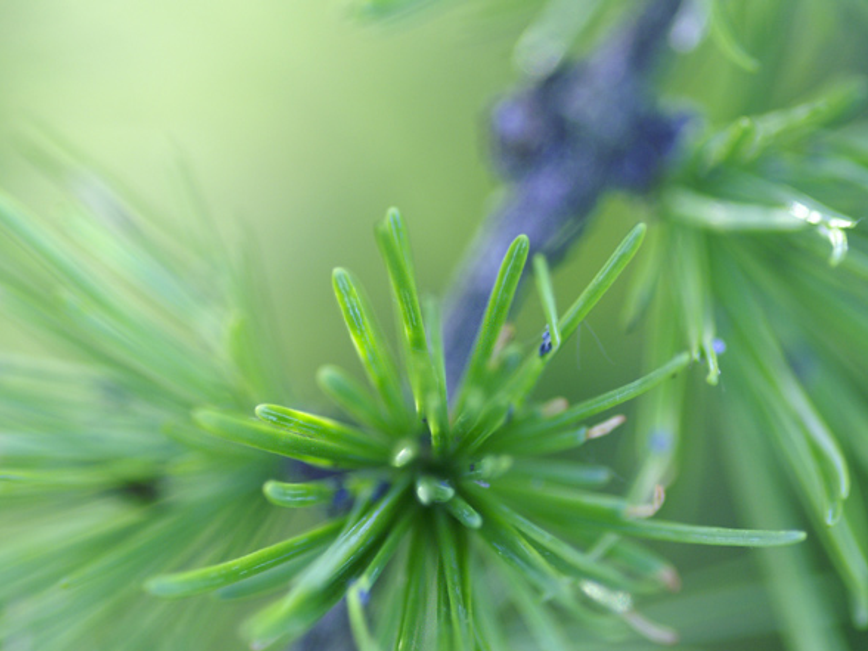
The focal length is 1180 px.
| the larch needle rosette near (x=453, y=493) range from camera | 6.7 cm |
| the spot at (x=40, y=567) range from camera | 8.8 cm |
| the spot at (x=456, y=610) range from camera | 6.8 cm |
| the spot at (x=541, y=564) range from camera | 6.4 cm |
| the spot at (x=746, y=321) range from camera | 8.9 cm |
